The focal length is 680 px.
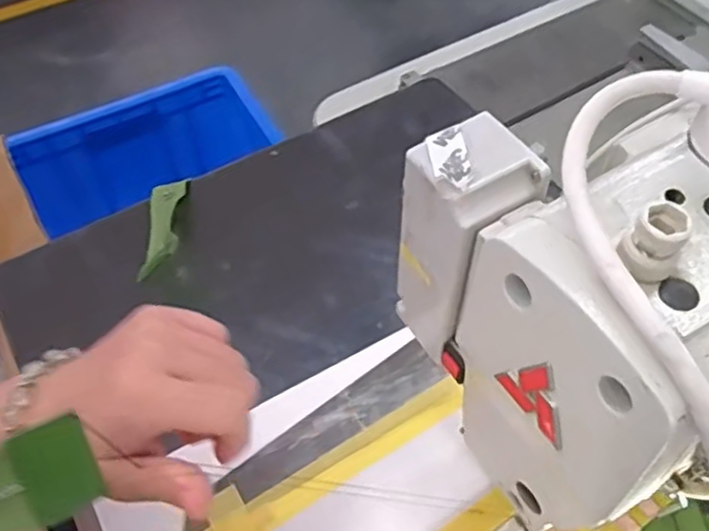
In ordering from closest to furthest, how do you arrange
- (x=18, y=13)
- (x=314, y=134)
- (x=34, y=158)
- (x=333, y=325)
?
(x=333, y=325)
(x=314, y=134)
(x=34, y=158)
(x=18, y=13)

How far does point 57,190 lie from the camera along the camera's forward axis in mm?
994

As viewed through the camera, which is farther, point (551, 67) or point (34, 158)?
point (34, 158)

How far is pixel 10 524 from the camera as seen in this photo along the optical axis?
235mm

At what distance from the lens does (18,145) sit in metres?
0.934

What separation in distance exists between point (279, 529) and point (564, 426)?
24.5 centimetres

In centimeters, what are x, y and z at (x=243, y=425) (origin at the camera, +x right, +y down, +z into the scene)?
(-4.7, 6.8, 28.6)

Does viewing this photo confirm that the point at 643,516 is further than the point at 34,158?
No

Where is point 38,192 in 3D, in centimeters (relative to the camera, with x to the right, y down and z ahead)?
(-45.8, -10.6, 98.5)

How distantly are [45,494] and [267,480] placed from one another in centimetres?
22.5

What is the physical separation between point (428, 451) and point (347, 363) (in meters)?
0.091

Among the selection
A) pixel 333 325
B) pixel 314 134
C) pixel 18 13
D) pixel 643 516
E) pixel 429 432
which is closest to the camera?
pixel 643 516

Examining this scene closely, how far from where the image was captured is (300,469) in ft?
1.504

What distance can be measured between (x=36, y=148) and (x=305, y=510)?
0.730 m

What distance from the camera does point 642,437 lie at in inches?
8.86

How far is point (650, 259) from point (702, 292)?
22 millimetres

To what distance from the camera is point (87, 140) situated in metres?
0.974

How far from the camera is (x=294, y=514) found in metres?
0.441

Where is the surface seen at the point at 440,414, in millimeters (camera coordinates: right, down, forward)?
(60, 106, 478)

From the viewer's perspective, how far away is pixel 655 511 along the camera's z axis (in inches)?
16.62

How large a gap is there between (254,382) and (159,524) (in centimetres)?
18.3

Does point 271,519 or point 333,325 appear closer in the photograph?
point 271,519

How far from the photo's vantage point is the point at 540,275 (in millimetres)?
242
